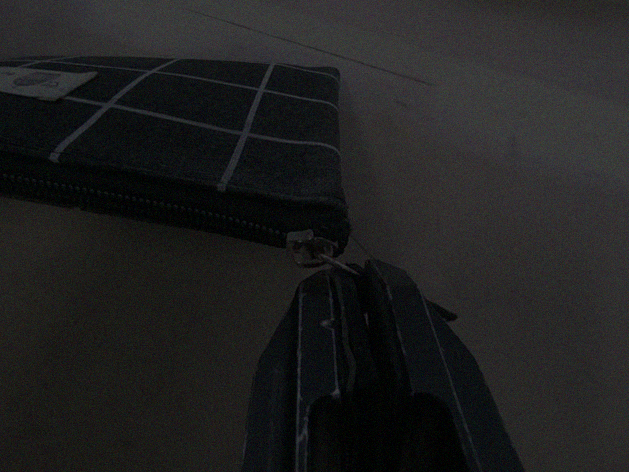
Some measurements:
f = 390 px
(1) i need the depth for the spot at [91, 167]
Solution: roughly 10.0 cm
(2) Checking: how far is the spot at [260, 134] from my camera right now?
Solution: roughly 12.6 cm
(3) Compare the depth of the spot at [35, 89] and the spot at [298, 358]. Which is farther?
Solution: the spot at [35, 89]
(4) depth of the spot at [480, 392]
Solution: roughly 5.8 cm
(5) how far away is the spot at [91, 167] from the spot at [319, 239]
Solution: roughly 6.2 cm
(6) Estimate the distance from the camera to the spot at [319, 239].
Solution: roughly 9.5 cm
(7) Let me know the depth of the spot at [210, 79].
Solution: roughly 16.1 cm
